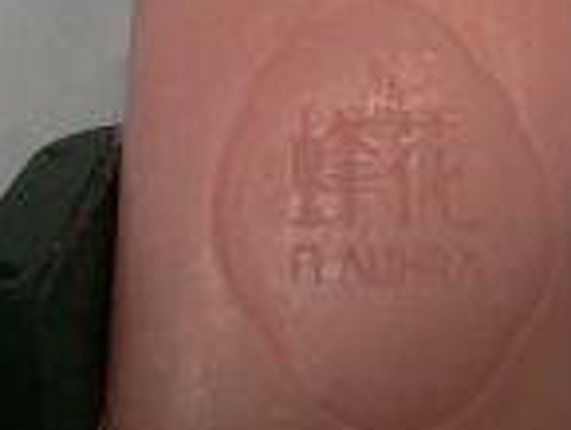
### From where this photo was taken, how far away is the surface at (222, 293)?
Roughly 70 mm from the viewpoint.

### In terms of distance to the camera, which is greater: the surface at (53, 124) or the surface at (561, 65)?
The surface at (53, 124) is more distant.

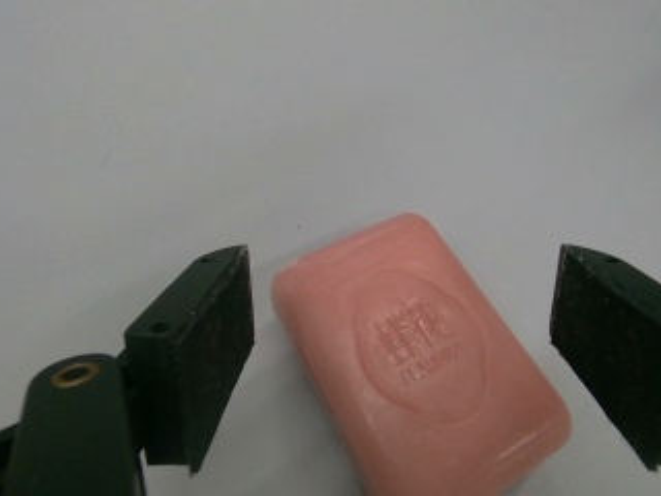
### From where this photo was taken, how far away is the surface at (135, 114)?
Roughly 192 mm from the viewpoint.

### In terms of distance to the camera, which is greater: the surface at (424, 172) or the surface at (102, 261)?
The surface at (424, 172) is more distant.

